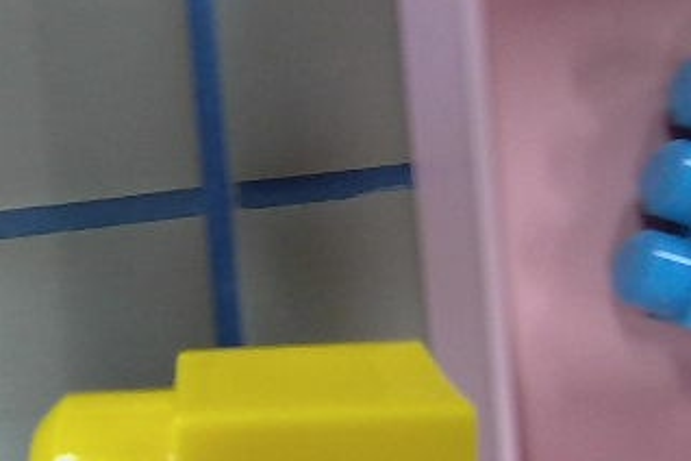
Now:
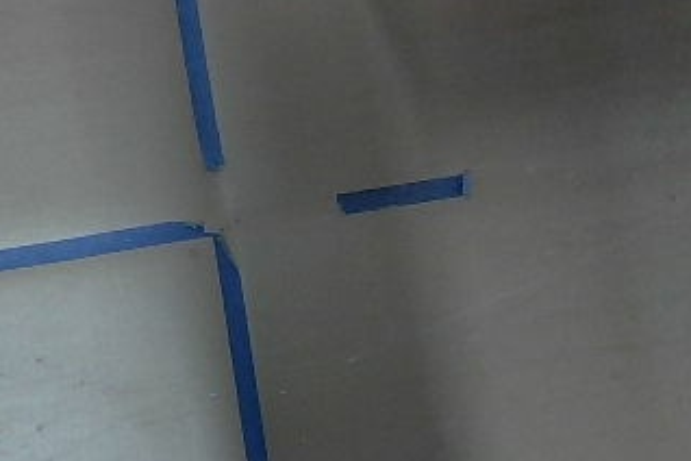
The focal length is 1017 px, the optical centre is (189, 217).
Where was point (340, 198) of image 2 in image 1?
out of view
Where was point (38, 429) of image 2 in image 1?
out of view
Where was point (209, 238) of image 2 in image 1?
out of view
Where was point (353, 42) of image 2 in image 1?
out of view
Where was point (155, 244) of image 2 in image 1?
out of view
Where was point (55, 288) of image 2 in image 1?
out of view
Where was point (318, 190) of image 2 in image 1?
out of view
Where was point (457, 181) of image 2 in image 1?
out of view
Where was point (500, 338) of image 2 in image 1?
out of view
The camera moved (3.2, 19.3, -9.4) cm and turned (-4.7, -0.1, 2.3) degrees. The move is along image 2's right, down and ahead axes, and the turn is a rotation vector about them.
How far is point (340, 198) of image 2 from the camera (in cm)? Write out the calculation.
Match in image 1: out of view, so can't triangulate
Depth ≈ 48.2 cm
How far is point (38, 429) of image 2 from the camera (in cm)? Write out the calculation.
Match in image 1: out of view, so can't triangulate
Depth ≈ 49.4 cm
